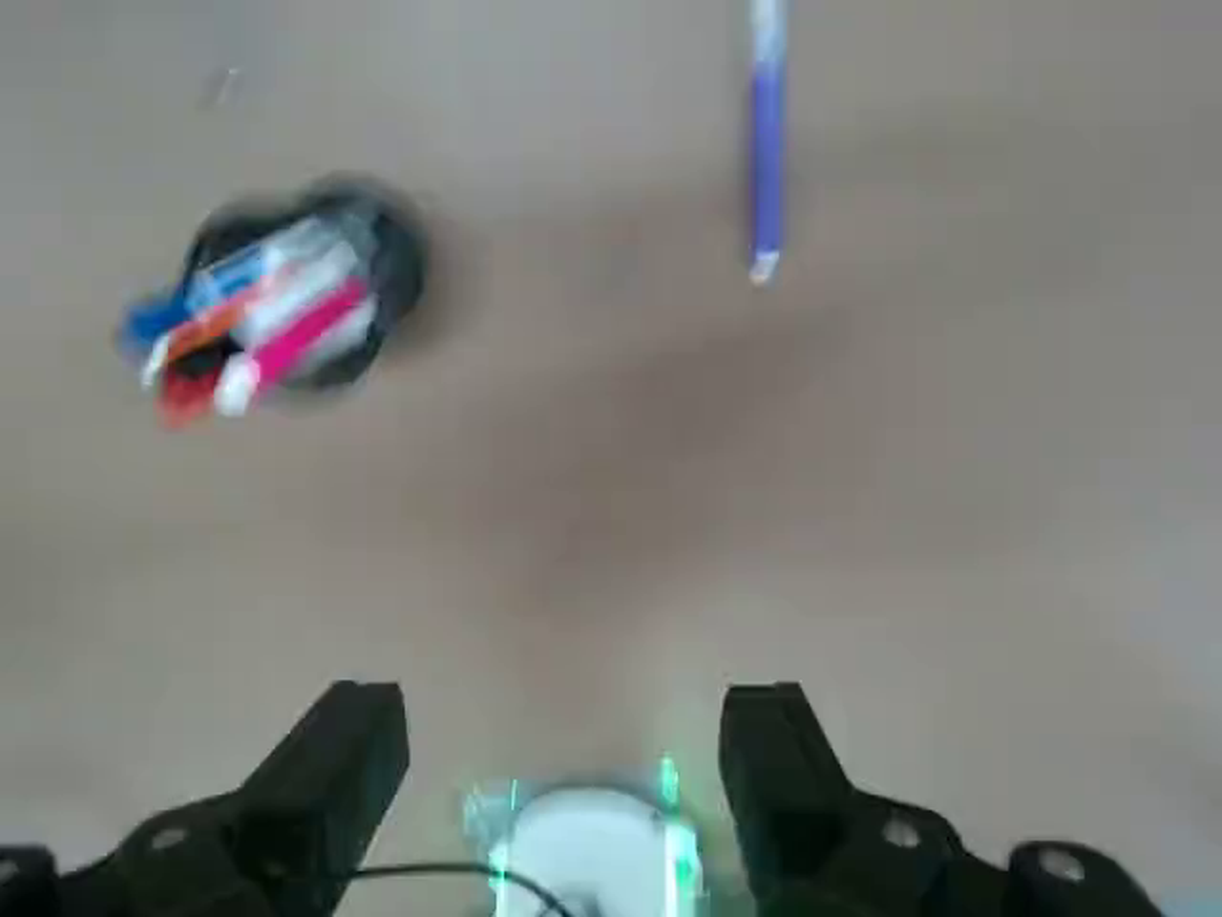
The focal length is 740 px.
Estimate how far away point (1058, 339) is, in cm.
43.2
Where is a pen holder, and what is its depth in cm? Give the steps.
Position in the image: (287, 306)
Edges: (246, 208), (305, 390)
Size in the image = √((305 - 246)² + (390 - 208)²) = 191 px
Real size ≈ 8.6 cm
Distance = focal length · real size / size in the image = 740 · 8.6 / 191 = 33.3 cm
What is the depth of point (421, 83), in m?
0.38
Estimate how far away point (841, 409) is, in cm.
45.8
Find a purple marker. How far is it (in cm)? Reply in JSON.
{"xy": [766, 134], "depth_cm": 37.9}
